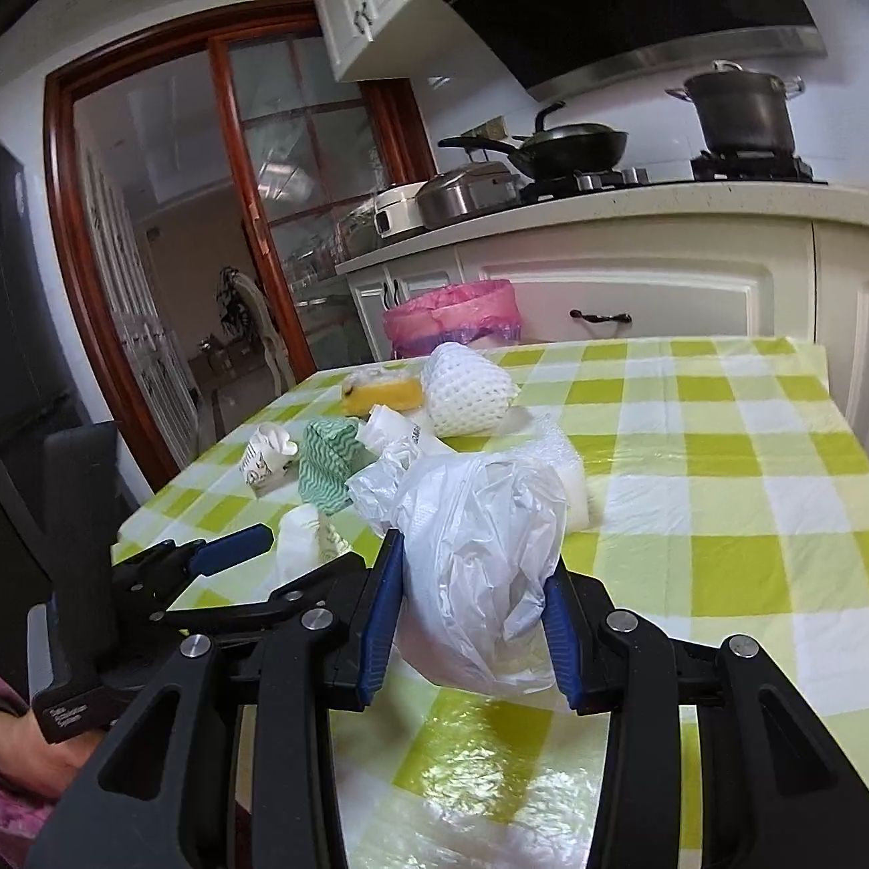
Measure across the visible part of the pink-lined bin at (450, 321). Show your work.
True size ≈ 23.8 cm
Edges: (382, 326), (518, 309)
Size in pixels = √((518 − 382)² + (326 − 309)²) = 137 px
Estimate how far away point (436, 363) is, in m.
0.349
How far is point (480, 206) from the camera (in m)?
1.163
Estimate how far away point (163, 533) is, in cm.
37.6
